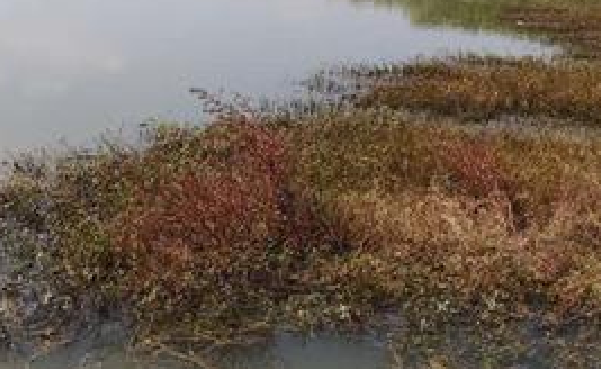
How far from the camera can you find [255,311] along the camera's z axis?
5798 mm

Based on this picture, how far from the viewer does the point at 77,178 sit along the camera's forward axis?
7635 mm

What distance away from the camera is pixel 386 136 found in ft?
30.0

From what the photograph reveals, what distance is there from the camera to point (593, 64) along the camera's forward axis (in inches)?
534

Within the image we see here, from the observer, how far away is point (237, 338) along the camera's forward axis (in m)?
5.51

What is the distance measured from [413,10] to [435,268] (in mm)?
13401

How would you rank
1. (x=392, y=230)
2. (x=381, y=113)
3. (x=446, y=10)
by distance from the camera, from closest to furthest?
(x=392, y=230)
(x=381, y=113)
(x=446, y=10)

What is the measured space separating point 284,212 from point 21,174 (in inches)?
92.1

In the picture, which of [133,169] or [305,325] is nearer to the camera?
[305,325]

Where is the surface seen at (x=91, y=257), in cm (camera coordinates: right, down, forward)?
(-125, 44, 613)

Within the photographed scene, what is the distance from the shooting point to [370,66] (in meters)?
13.2

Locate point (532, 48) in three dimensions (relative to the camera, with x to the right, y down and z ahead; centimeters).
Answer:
(340, -201, 1528)

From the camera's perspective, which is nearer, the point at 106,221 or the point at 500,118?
the point at 106,221

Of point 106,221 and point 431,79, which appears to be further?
point 431,79

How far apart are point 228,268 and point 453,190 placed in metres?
2.17

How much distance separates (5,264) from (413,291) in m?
2.50

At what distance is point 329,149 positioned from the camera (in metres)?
8.58

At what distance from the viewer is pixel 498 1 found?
2126 cm

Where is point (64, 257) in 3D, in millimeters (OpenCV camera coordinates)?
(-1437, 444, 6224)

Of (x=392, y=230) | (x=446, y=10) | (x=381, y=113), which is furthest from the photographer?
(x=446, y=10)

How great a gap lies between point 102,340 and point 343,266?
1.57 meters

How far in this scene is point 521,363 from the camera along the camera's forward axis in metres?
5.42

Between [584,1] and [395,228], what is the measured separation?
16484mm
